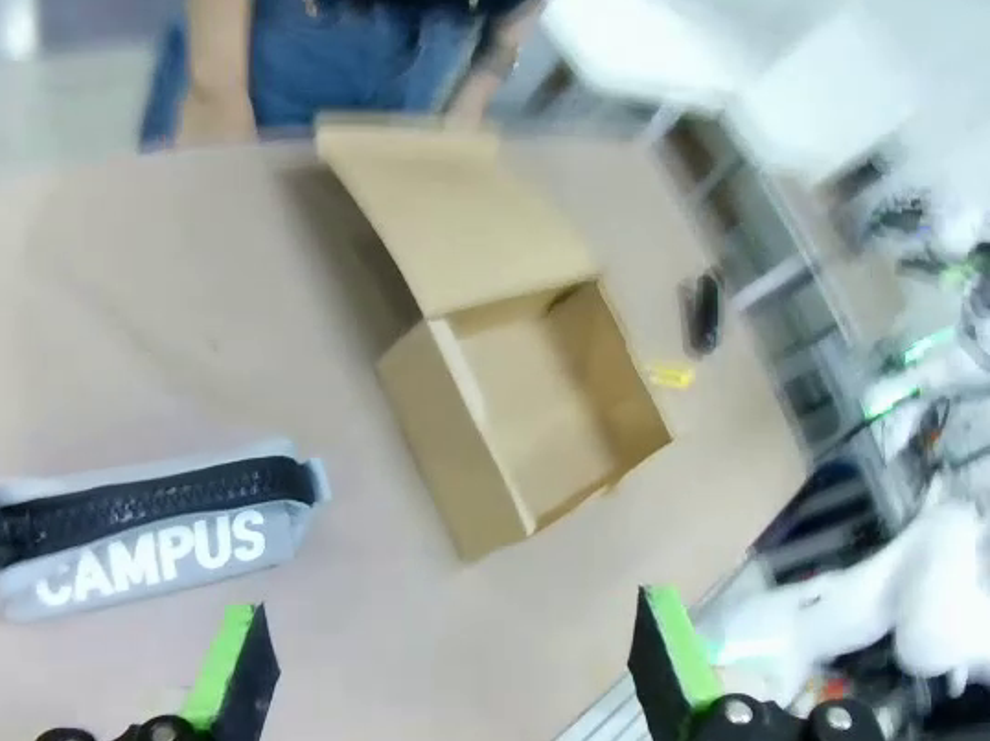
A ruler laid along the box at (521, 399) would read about 39.5 centimeters.
